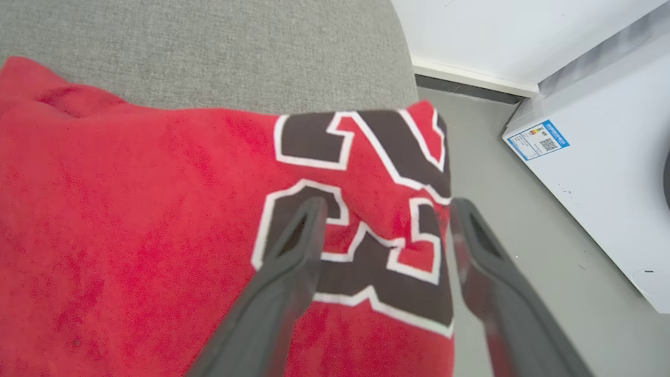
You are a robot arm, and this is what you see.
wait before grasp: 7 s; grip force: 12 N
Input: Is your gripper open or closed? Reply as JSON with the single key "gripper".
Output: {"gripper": "open"}
Input: When you look at this photo, can you tell me which of the two, the surface at (98, 33) or the spot near (648, 221), is positioned farther away from the camera that took it?
Output: the spot near (648, 221)
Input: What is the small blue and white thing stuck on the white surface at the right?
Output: It is a label with a printed code on it.
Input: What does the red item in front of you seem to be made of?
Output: Soft, plush fabric.
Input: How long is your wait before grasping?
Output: The wait before grasping is 7 s.
